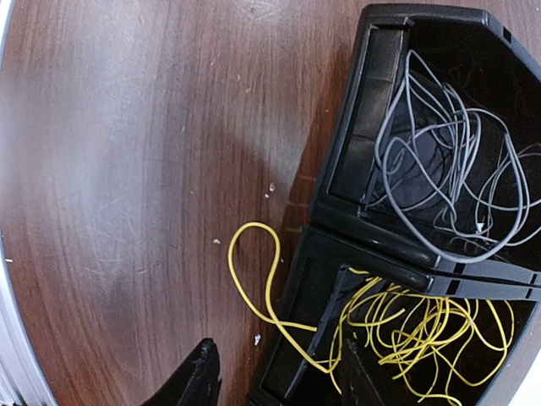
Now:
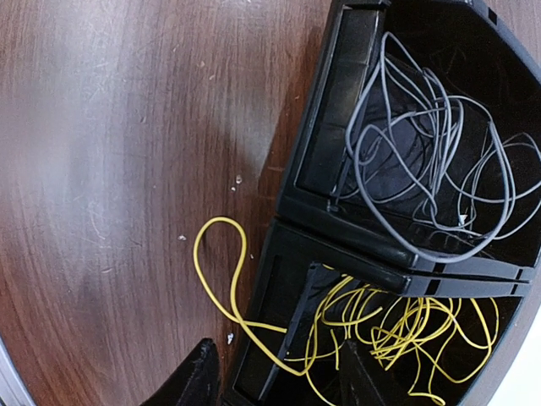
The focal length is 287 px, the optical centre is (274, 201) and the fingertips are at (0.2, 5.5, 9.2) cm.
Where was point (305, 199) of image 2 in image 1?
[337, 205]
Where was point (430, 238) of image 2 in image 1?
[450, 242]
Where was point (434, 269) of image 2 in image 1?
[454, 270]
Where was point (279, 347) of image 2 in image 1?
[308, 346]
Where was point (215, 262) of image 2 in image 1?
[247, 265]
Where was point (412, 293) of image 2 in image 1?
[435, 292]
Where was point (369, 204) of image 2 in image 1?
[397, 209]
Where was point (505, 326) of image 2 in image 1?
[521, 330]
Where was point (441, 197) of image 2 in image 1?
[460, 205]
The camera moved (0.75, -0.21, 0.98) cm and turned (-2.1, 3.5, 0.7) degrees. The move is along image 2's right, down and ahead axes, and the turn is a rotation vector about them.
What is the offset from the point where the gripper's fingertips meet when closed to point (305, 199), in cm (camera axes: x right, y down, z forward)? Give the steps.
Same point in image 1: (337, 205)
Lens distortion: small
With the camera's turn undone = (337, 205) rotated by (2.1, -3.5, -0.7) degrees = (319, 194)
Parallax in x = 319 − 305 = 14 px
Pixels from centre = 319 − 274 = 45 px
Depth = (focal length × move right − pixels from centre × move ahead) / parallax = (287 × 0.75 − 45 × 0.98) / 14 = (215.25 − 44.1) / 14 = 171.15 / 14 = 12.2 cm
Right of the camera = (x − centre x) × depth / focal length = (305 − 274) × 12.2 / 287 = 1.3 cm
Down from the camera = (y − centre y) × depth / focal length = (199 − 201) × 12.2 / 287 = -0.1 cm
From the fingertips = (right, down, depth) − fingertips = (1.3, -0.1, 12.2) − (0.2, 5.5, 9.2) = (1.1, -5.6, 3.0) cm
Between the fingers? no
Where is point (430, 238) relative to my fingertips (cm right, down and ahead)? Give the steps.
Same point in image 1: (450, 242)
Lens distortion: too large to triangulate
Depth by eye ≈ 11.9 cm
Right of the camera ≈ 7.2 cm
Down from the camera ≈ 1.7 cm
From the fingertips = (right, down, depth) − fingertips = (7.2, 1.7, 11.9) − (0.2, 5.5, 9.2) = (7.0, -3.8, 2.7) cm
Between the fingers? no
